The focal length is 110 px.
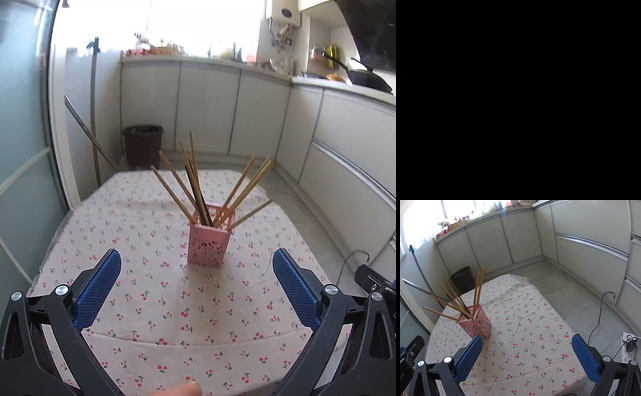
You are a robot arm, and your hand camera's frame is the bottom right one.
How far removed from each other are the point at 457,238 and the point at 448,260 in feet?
0.940

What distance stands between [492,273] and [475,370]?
125.0 cm

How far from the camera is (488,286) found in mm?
644

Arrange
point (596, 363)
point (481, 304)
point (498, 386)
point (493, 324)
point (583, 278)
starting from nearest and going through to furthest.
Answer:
point (596, 363)
point (498, 386)
point (493, 324)
point (481, 304)
point (583, 278)

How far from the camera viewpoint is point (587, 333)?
0.523 metres

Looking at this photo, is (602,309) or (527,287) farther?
(602,309)

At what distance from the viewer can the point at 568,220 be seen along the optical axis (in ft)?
2.063

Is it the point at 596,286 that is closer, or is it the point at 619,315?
the point at 619,315

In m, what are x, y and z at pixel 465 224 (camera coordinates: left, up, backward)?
(0.620, 0.828, -0.928)

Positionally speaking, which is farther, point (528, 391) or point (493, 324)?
point (493, 324)

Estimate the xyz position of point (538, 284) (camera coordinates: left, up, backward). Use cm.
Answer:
(-16.7, 12.0, -101.8)

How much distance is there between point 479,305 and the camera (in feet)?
1.126

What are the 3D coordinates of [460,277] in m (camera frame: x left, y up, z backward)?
(0.607, 0.207, -0.994)

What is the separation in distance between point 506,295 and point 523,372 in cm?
35.3

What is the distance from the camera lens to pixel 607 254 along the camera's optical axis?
448 mm

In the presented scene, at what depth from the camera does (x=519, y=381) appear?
220 mm

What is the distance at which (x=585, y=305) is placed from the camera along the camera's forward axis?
0.683 meters

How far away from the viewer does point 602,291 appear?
1.994 ft

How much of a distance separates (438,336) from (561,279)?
3.445 feet

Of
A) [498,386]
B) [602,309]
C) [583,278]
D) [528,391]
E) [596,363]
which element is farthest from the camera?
[583,278]

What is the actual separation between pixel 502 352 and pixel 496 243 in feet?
3.935

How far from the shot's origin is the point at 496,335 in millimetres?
355

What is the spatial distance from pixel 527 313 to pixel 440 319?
1.724 feet
